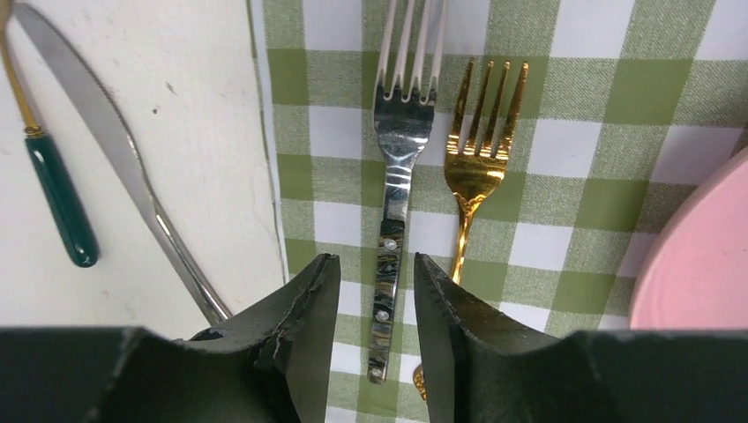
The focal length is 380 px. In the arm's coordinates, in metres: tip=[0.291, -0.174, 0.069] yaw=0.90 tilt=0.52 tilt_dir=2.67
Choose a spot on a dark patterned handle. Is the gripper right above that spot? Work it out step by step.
Dark patterned handle: at (393, 226)
Where the gripper would land: (386, 225)
Gap right in the picture ≈ 0.004 m
Gap up in the picture ≈ 0.000 m
Picture right, in the arm's axes = (cos(yaw), sin(yaw)) = (cos(0.90), sin(0.90)) = (0.622, 0.783)
Picture up, in the arm's axes = (-sin(yaw), cos(yaw)) = (-0.783, 0.622)
Move = gap right × picture right + gap up × picture up = 0.004 × (0.622, 0.783) + 0.000 × (-0.783, 0.622) = (0.002, 0.003) m
Goal = tip + move = (0.291, -0.174) + (0.002, 0.003) = (0.293, -0.171) m
Length of the move = √(0.002² + 0.003²) = 0.004 m
Lined up (within 0.02 m)? 0.004 < 0.02, so yes
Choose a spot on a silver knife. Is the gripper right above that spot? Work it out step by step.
Silver knife: at (86, 92)
Where the gripper would land: (386, 225)
Gap right in the picture ≈ -0.162 m
Gap up in the picture ≈ 0.061 m
Picture right, in the arm's axes = (cos(yaw), sin(yaw)) = (cos(0.90), sin(0.90)) = (0.622, 0.783)
Picture up, in the arm's axes = (-sin(yaw), cos(yaw)) = (-0.783, 0.622)
Move = gap right × picture right + gap up × picture up = -0.162 × (0.622, 0.783) + 0.061 × (-0.783, 0.622) = (-0.149, -0.089) m
Goal = tip + move = (0.291, -0.174) + (-0.149, -0.089) = (0.142, -0.263) m
Length of the move = √((-0.149)² + (-0.089)²) = 0.174 m
Lined up (within 0.02 m)? 0.174 ≥ 0.02, so no
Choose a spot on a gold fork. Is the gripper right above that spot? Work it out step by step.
Gold fork: at (476, 163)
Where the gripper would land: (386, 225)
Gap right in the picture ≈ 0.041 m
Gap up in the picture ≈ 0.032 m
Picture right, in the arm's axes = (cos(yaw), sin(yaw)) = (cos(0.90), sin(0.90)) = (0.622, 0.783)
Picture up, in the arm's axes = (-sin(yaw), cos(yaw)) = (-0.783, 0.622)
Move = gap right × picture right + gap up × picture up = 0.041 × (0.622, 0.783) + 0.032 × (-0.783, 0.622) = (0.000, 0.052) m
Goal = tip + move = (0.291, -0.174) + (0.000, 0.052) = (0.291, -0.122) m
Length of the move = √(0.000² + 0.052²) = 0.052 m
Lined up (within 0.02 m)? 0.052 ≥ 0.02, so no
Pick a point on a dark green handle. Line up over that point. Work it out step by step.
Dark green handle: at (71, 220)
Where the gripper would land: (386, 225)
Gap right in the picture ≈ -0.196 m
Gap up in the picture ≈ -0.014 m
Picture right, in the arm's axes = (cos(yaw), sin(yaw)) = (cos(0.90), sin(0.90)) = (0.622, 0.783)
Picture up, in the arm's axes = (-sin(yaw), cos(yaw)) = (-0.783, 0.622)
Move = gap right × picture right + gap up × picture up = -0.196 × (0.622, 0.783) + (-0.014) × (-0.783, 0.622) = (-0.111, -0.162) m
Goal = tip + move = (0.291, -0.174) + (-0.111, -0.162) = (0.180, -0.336) m
Length of the move = √((-0.111)² + (-0.162)²) = 0.196 m
Already lined up (within 0.02 m)? 0.196 ≥ 0.02, so no
